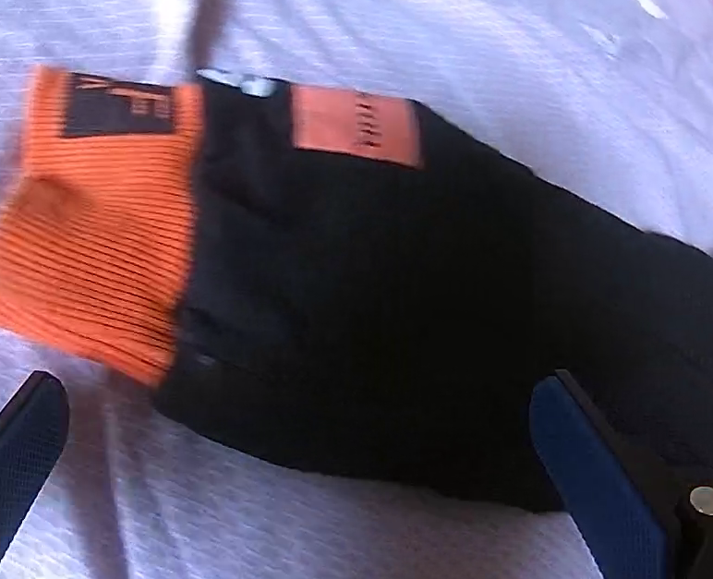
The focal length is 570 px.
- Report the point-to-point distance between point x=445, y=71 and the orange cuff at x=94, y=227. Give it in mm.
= 177
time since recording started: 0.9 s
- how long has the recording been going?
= it's been going for 0.9 seconds.
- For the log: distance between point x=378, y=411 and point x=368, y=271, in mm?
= 39
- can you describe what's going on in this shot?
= a dark piece of fabric with a ribbed end is lying on a pale, wrinkled, textured cloth. two blue gripper fingers reach in from the lower part of the view, one on each side. the picture is a bit blurry.
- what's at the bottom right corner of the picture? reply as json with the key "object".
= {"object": "blue and black gripper finger"}
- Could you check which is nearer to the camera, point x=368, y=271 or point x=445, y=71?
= point x=368, y=271
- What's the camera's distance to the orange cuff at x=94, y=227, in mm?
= 127
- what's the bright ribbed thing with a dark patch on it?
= it looks like an orange ribbed knit cuff on the end of a dark garment.
